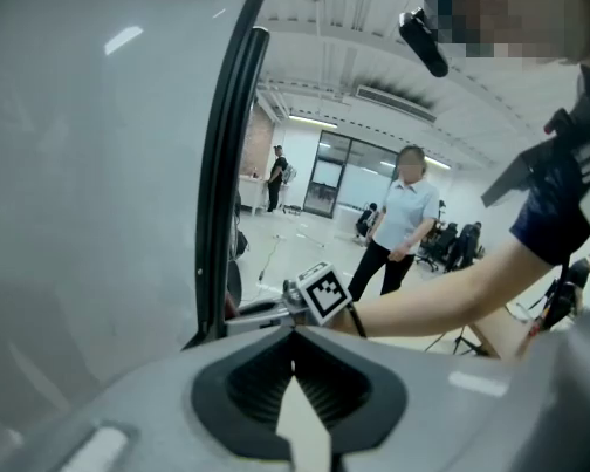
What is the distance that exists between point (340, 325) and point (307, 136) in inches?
188.05

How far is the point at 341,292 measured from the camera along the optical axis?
27.0 centimetres

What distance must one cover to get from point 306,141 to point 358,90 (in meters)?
2.129

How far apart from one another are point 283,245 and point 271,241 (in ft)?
0.659

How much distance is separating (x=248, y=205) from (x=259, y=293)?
8.744 ft

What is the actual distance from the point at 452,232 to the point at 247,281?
4.110 m

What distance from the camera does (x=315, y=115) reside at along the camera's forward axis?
4112 mm

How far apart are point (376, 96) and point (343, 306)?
324.1 cm

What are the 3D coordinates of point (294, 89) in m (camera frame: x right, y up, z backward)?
(0.016, 2.764, -2.855)

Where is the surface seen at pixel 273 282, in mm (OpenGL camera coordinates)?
(-214, -471, -1747)

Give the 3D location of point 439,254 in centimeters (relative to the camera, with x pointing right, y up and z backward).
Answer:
(317.0, -38.6, -333.8)

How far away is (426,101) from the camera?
6.986ft

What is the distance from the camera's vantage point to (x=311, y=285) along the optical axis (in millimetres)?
260

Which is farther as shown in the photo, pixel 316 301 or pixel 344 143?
pixel 344 143

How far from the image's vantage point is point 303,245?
2858 mm

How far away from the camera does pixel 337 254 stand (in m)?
2.902

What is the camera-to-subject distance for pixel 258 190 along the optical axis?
3693 millimetres

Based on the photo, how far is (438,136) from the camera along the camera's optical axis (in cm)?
292.7

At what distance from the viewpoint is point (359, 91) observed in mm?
2269
